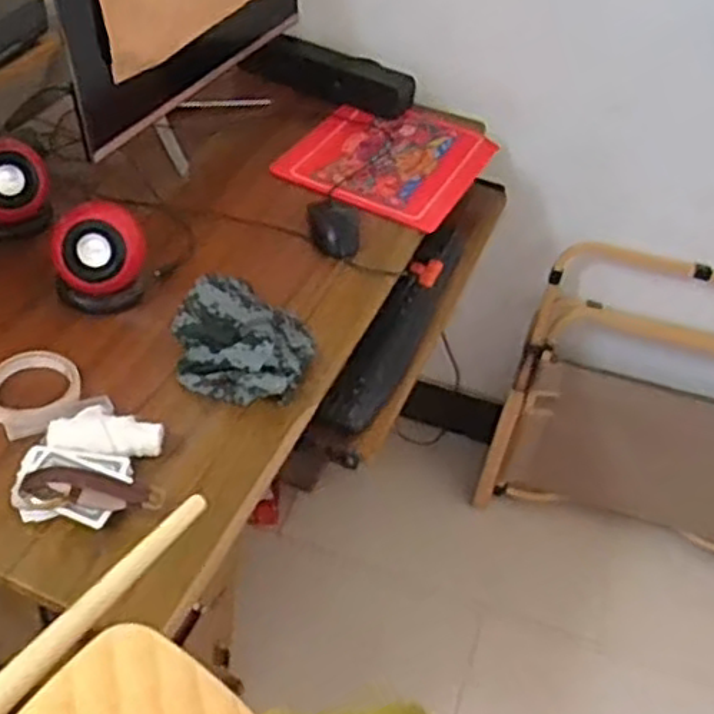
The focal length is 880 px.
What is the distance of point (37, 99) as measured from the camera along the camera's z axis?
4.033 ft

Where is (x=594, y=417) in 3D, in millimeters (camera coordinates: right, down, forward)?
(422, 106, 1590)

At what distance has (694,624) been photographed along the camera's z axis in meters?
1.631

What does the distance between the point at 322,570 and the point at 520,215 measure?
2.515 ft

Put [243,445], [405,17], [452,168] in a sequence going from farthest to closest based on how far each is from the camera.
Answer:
[405,17]
[452,168]
[243,445]

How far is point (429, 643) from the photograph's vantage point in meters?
1.654

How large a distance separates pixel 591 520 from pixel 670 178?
2.120 feet

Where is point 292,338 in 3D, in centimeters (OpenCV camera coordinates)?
(-7.0, -2.0, 94.5)

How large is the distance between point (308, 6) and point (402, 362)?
2.284 feet

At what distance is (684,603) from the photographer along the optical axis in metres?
1.646

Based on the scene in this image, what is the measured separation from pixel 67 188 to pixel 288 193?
0.294 metres

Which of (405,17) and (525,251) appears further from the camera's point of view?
(525,251)

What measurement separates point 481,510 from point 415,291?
716mm

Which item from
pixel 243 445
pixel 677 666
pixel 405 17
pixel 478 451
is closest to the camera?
pixel 243 445

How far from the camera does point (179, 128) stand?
4.170ft

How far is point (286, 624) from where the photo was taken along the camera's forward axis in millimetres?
1711

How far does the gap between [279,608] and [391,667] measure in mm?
238

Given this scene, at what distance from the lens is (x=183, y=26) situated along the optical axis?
1162 millimetres

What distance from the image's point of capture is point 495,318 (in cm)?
170.2

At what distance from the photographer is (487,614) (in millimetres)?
1620

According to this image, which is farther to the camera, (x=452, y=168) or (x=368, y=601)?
(x=368, y=601)

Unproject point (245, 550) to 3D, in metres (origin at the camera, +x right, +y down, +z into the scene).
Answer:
(-0.219, 0.377, 1.722)

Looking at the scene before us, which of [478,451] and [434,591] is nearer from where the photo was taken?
[434,591]
